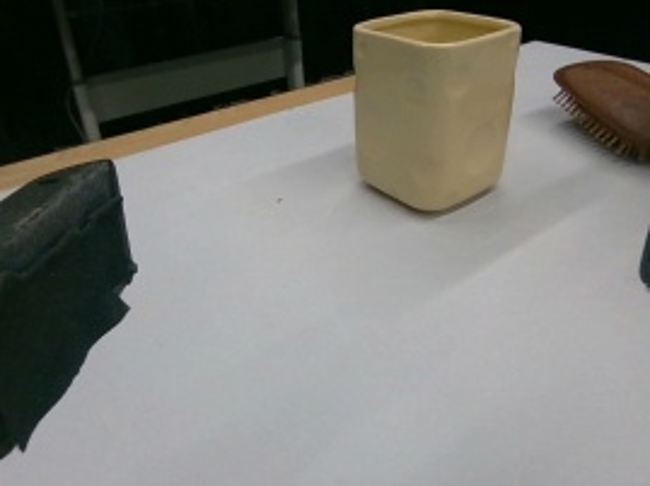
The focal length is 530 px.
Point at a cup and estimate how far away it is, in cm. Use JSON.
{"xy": [433, 56], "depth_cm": 28.3}
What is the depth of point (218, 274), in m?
0.293
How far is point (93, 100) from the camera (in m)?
1.643
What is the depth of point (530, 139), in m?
0.445
